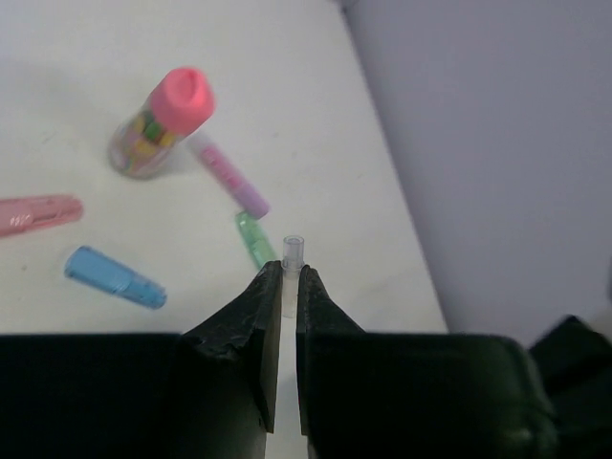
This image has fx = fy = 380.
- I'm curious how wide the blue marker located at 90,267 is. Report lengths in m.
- I'd say 0.025 m.
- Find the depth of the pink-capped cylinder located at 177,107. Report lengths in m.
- Close to 0.268 m.
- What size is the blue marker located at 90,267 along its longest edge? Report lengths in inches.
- Maybe 3.3 in.
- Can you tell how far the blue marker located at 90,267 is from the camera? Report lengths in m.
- I'd say 0.298 m.
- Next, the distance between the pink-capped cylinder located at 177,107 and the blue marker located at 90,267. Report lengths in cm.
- That's roughly 14.5 cm.
